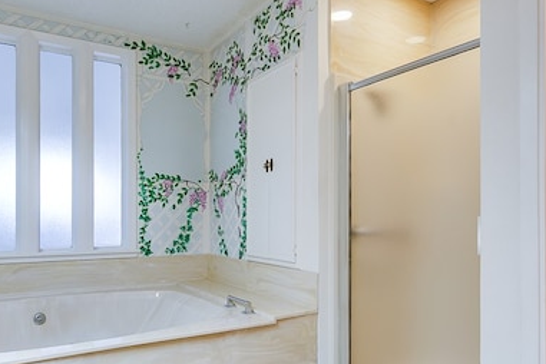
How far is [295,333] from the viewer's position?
226 cm

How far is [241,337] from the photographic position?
2054mm

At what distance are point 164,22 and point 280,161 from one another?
4.23 ft

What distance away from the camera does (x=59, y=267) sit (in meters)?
2.73

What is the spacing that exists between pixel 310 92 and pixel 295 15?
494 millimetres

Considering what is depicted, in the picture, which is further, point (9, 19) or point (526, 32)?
point (9, 19)

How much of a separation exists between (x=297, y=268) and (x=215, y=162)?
1.24m

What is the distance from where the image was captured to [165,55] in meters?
3.28

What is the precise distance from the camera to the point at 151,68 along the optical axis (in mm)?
3207

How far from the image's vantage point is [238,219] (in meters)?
3.04

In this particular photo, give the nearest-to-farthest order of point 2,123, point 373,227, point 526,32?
1. point 526,32
2. point 373,227
3. point 2,123

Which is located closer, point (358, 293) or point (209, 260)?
point (358, 293)

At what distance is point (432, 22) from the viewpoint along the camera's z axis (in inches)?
114

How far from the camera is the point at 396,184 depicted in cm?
210

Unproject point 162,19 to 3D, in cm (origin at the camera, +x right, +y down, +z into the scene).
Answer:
(-75, -109, 295)

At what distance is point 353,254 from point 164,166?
5.28 feet

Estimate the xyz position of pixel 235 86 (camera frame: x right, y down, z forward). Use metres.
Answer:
(-0.28, -0.68, 3.15)

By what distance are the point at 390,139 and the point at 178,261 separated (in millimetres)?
1840

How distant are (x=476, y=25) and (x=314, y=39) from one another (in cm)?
96

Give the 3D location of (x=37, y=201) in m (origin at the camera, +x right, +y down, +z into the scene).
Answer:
(-1.53, 0.13, 2.68)

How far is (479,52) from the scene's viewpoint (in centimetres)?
175

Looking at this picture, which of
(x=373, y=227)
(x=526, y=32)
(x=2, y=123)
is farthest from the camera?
(x=2, y=123)
